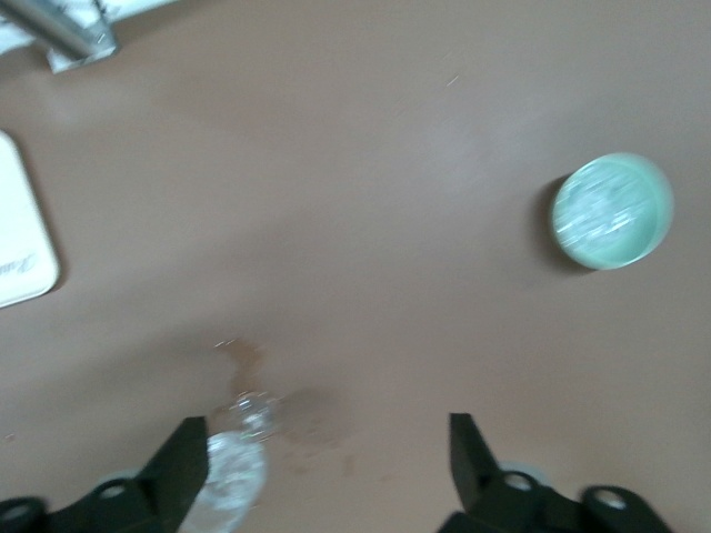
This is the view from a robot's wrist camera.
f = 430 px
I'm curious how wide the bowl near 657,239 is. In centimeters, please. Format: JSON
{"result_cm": 13.4}

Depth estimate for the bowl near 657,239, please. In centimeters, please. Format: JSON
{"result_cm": 52.3}

